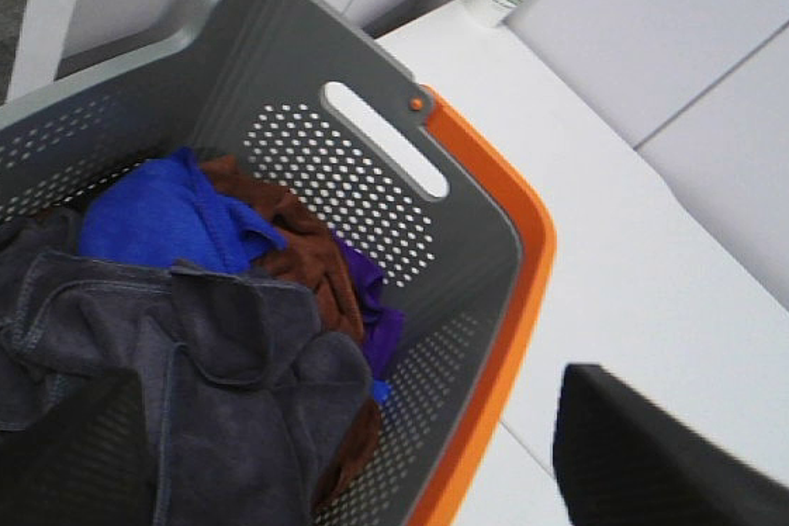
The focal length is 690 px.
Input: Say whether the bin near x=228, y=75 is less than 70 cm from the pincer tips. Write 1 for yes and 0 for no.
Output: 1
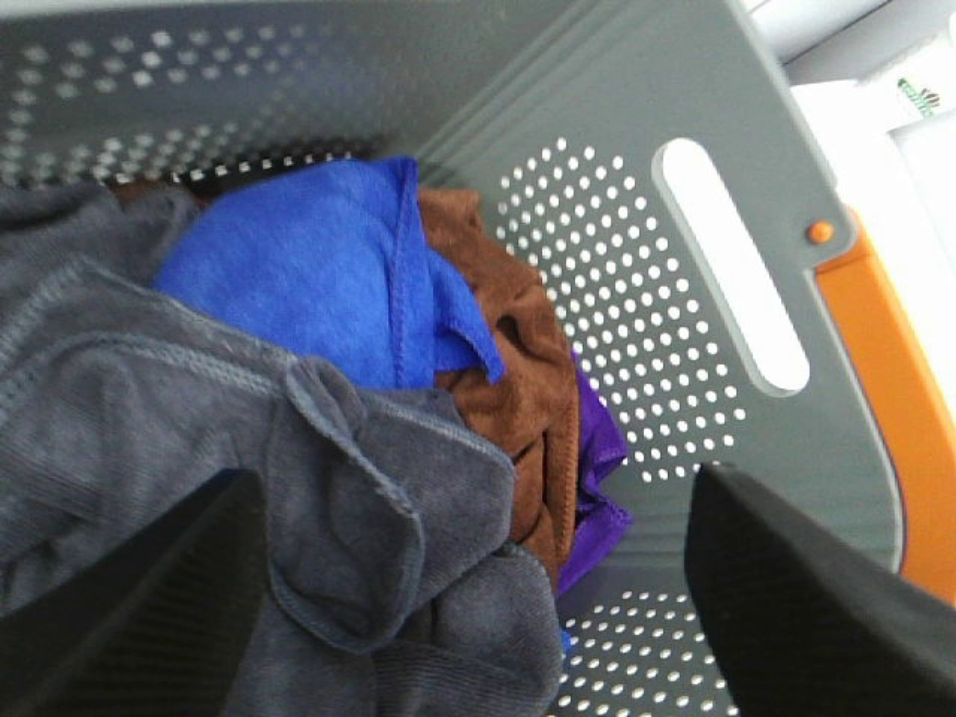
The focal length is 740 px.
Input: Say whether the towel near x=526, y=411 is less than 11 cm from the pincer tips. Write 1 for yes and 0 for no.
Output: 0
